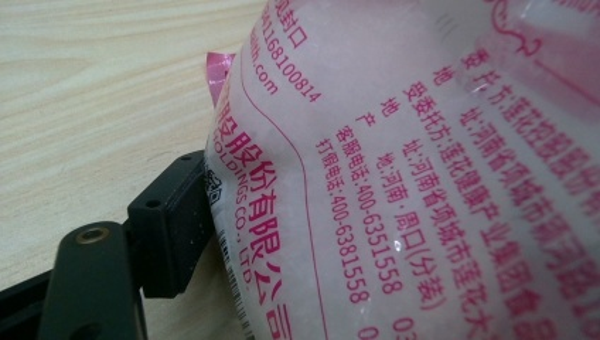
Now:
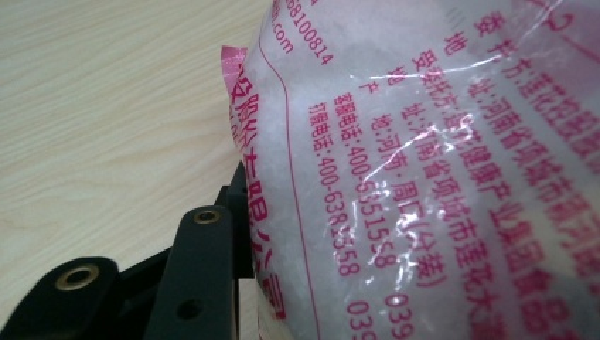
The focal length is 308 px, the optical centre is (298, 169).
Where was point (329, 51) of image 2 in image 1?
moved
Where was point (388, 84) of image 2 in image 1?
moved
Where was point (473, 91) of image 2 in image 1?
moved
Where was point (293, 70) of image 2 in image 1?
moved
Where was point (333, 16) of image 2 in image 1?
moved
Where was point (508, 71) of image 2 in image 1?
moved
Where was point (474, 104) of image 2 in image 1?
moved
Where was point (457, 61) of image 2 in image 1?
moved
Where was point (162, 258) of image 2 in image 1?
on the gripper
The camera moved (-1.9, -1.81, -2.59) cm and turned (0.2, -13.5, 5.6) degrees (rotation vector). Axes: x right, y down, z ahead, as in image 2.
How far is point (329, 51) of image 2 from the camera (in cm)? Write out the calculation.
In image 1: it moved, so can't triangulate
Estimated depth ~ 8.1 cm
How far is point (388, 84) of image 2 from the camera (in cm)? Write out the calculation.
In image 1: it moved, so can't triangulate
Estimated depth ~ 7.4 cm
